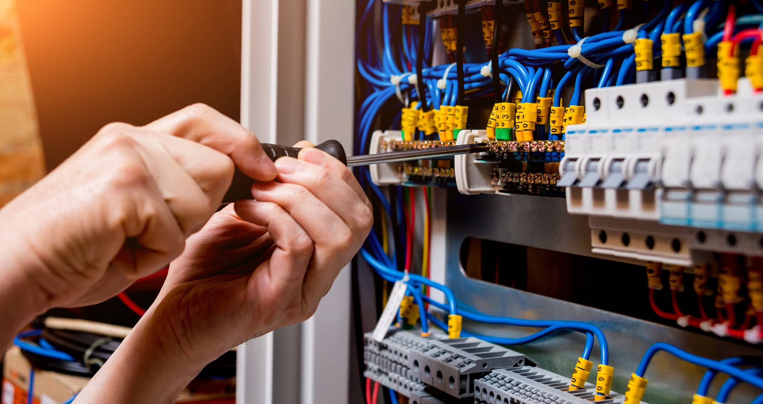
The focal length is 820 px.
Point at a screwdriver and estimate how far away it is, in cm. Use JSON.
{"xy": [353, 160], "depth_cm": 54.3}
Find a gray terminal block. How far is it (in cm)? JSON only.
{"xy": [461, 364], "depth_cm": 56.5}
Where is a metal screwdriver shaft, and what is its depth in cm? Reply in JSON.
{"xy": [414, 154], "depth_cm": 54.0}
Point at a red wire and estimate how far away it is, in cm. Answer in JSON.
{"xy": [427, 241], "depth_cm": 68.8}
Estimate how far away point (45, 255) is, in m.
0.41
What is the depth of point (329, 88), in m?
0.66
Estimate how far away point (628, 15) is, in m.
0.51
